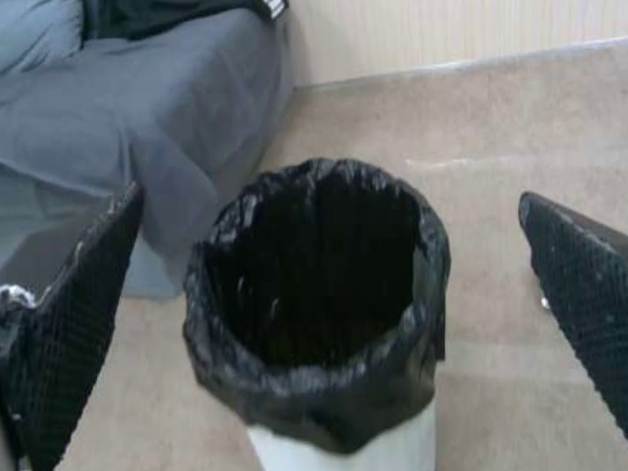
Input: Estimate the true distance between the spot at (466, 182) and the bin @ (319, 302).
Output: Straight line: 463 mm.
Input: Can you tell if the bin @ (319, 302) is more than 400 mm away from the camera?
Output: yes
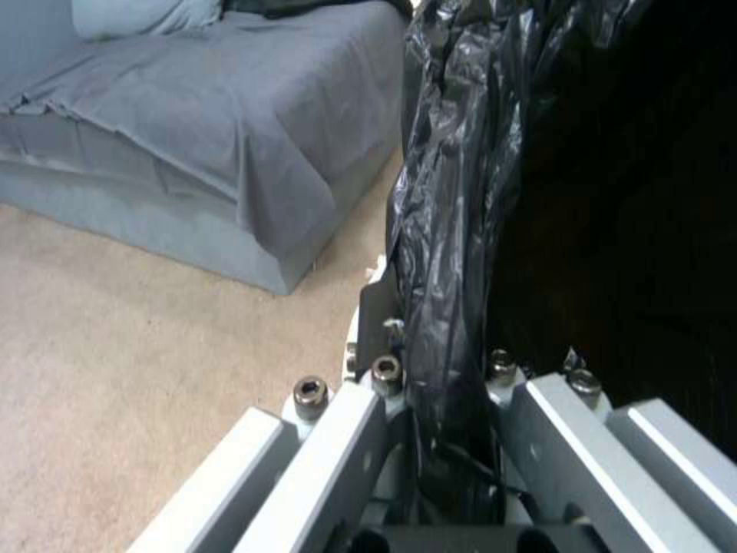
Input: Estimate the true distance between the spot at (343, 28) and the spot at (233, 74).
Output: Straight line: 237 mm.
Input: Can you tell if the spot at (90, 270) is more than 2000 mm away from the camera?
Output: no
